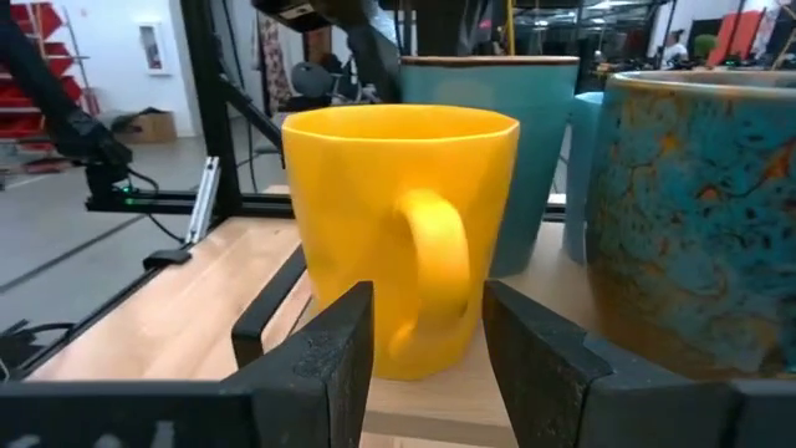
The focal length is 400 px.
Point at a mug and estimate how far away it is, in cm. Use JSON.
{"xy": [399, 167], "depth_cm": 11.3}
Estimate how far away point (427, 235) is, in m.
0.10
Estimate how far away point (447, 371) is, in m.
0.17
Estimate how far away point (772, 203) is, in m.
0.10
